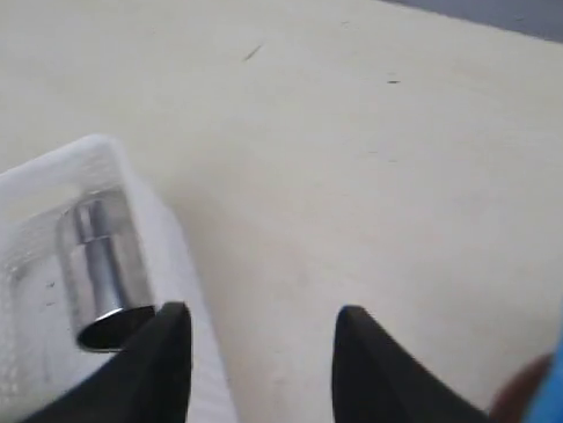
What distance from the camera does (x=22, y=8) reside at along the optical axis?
50.7 cm

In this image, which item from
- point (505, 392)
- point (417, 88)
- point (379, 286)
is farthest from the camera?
point (417, 88)

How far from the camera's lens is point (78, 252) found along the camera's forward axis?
0.325 m

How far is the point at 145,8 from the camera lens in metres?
0.464

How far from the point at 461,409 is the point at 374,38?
1.132ft

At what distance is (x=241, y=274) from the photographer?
1.148 feet

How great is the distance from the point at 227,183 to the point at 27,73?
0.224 m

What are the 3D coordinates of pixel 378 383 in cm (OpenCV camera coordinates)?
(1.4, 2.6, 8.7)

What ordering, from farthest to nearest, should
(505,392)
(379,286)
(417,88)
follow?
(417,88)
(379,286)
(505,392)

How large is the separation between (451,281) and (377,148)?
0.093 meters

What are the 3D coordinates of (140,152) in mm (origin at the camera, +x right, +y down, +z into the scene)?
(-102, -43, 407)

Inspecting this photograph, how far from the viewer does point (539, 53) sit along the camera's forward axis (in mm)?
355

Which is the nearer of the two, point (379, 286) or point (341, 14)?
point (379, 286)

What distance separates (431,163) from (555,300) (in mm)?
99

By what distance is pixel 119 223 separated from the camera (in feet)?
1.068

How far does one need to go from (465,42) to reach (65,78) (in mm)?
305

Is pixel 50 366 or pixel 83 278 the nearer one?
pixel 83 278

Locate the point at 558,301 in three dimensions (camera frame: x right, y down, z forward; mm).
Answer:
(139, 45, 300)

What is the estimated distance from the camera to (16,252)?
1.306 ft

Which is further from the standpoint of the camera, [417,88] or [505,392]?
[417,88]

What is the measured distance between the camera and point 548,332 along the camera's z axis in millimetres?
296

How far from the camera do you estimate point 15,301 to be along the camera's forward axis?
384mm

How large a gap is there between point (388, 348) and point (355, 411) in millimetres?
13
